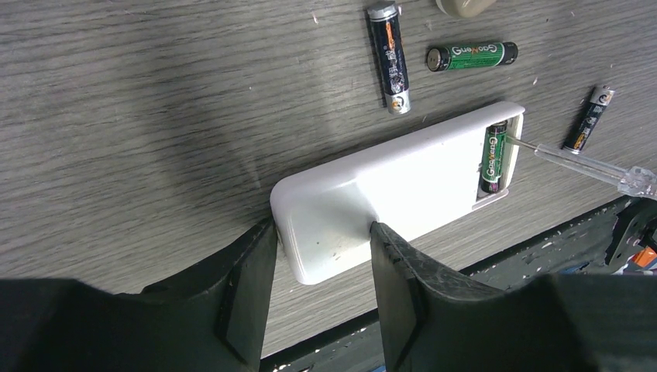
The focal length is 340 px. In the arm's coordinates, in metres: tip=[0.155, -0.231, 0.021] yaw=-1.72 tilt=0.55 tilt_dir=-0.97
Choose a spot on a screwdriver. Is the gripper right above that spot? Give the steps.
Screwdriver: at (635, 180)
Where the gripper would land: (321, 227)
Gap right in the image ≈ 0.122 m
Gap up in the image ≈ 0.022 m
Image right, in the arm's axes = (cos(yaw), sin(yaw)) = (cos(-1.72), sin(-1.72)) = (-0.149, -0.989)
Image up, in the arm's axes = (-sin(yaw), cos(yaw)) = (0.989, -0.149)
Move = gap right × image right + gap up × image up = 0.122 × (-0.149, -0.989) + 0.022 × (0.989, -0.149) = (0.004, -0.124) m
New position = tip + move = (0.155, -0.231) + (0.004, -0.124) = (0.159, -0.355) m
Length of the move = √(0.004² + (-0.124)²) = 0.124 m
Lined up (within 0.02 m)? 0.124 ≥ 0.02, so no
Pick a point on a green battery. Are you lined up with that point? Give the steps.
Green battery: at (496, 131)
Where the gripper would land: (321, 227)
Gap right in the image ≈ 0.091 m
Gap up in the image ≈ 0.033 m
Image right, in the arm's axes = (cos(yaw), sin(yaw)) = (cos(-1.72), sin(-1.72)) = (-0.149, -0.989)
Image up, in the arm's axes = (-sin(yaw), cos(yaw)) = (0.989, -0.149)
Move = gap right × image right + gap up × image up = 0.091 × (-0.149, -0.989) + 0.033 × (0.989, -0.149) = (0.019, -0.095) m
New position = tip + move = (0.155, -0.231) + (0.019, -0.095) = (0.174, -0.326) m
Length of the move = √(0.019² + (-0.095)²) = 0.097 m
Lined up (within 0.02 m)? 0.097 ≥ 0.02, so no
